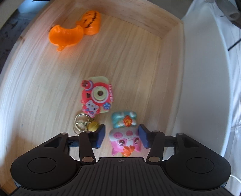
Please give distance of the open wooden drawer at [135, 24] from the spot at [61, 23]. Say it as you would aloud.
fifteen centimetres
Quick check: how far is the spot at [50, 129] from the spot at [141, 120]? Say it as you would aloud.
fifteen centimetres
which is nearer, the spot at [141, 120] or the spot at [126, 176]
the spot at [126, 176]
What depth does the camera see the open wooden drawer at [135, 24] at? Say it as you would aloud.
twenty centimetres
